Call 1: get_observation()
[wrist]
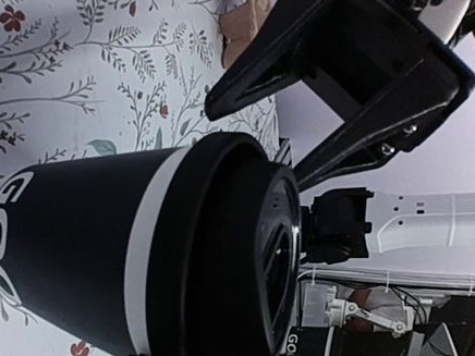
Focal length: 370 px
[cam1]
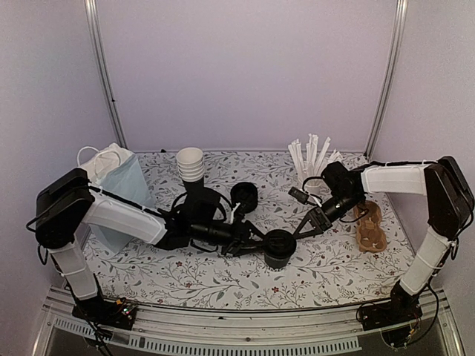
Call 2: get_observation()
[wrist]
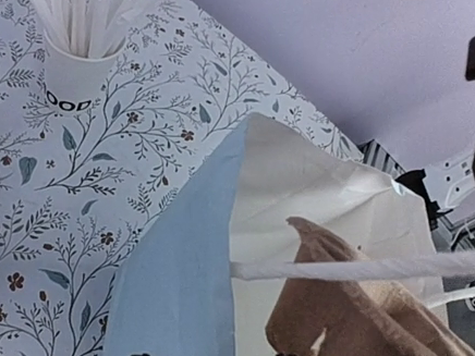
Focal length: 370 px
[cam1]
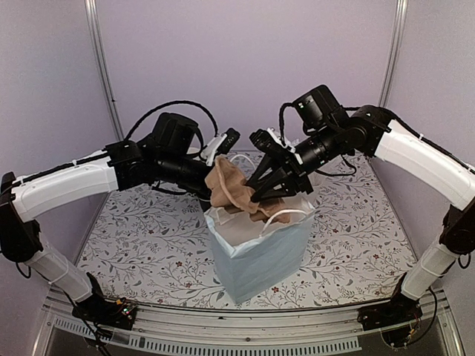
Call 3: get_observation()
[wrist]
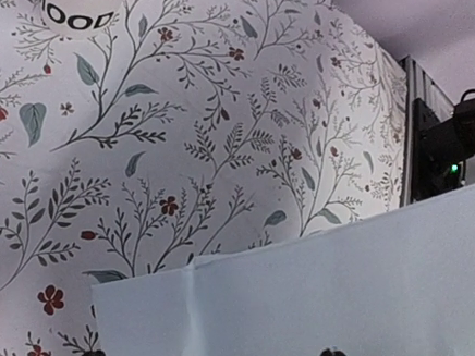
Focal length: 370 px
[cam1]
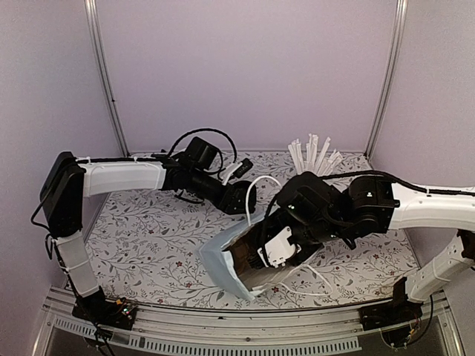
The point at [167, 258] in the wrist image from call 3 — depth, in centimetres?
The depth is 24.5 cm.
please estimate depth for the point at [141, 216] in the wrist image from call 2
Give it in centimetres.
The point at [141, 216] in the wrist image from call 2 sits about 39.3 cm away.
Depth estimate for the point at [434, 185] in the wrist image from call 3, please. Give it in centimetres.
Somewhere near 47.8 cm.
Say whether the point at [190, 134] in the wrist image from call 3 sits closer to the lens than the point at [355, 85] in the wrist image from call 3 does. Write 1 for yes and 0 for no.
1
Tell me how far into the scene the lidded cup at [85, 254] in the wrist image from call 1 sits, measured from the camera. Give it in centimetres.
That's 9.2 cm.
